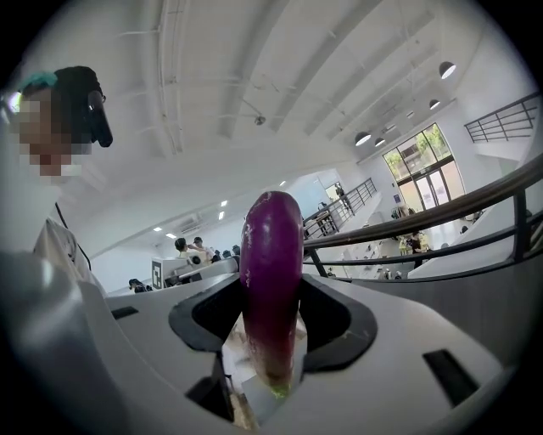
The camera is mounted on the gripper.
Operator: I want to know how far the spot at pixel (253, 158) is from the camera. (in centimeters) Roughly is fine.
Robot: 287cm
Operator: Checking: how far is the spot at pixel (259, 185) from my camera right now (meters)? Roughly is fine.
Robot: 2.79m
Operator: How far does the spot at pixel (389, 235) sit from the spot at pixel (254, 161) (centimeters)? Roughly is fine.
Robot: 288cm
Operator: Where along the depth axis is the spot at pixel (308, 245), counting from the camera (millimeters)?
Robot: 1077mm
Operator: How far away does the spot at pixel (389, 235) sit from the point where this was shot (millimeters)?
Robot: 526mm
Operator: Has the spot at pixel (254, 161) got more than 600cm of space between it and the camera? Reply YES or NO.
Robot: NO
